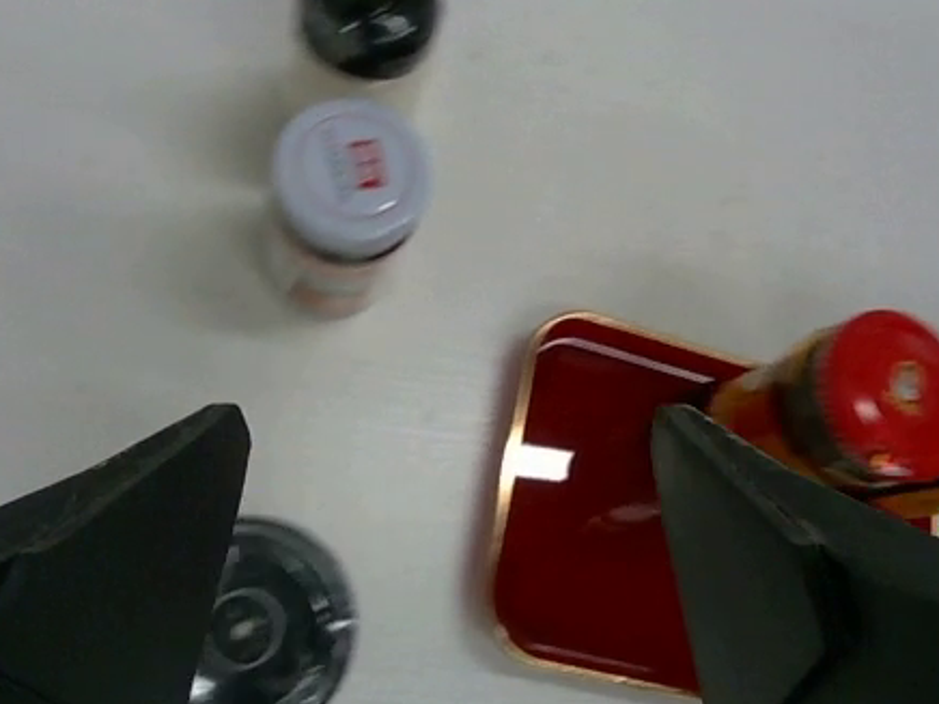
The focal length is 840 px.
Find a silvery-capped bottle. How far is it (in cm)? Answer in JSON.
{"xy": [349, 188], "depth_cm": 31.9}
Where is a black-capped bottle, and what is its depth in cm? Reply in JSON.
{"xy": [371, 3], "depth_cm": 32.2}
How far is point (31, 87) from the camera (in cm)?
39.5
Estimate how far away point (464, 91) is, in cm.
45.9
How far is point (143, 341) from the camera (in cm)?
37.3
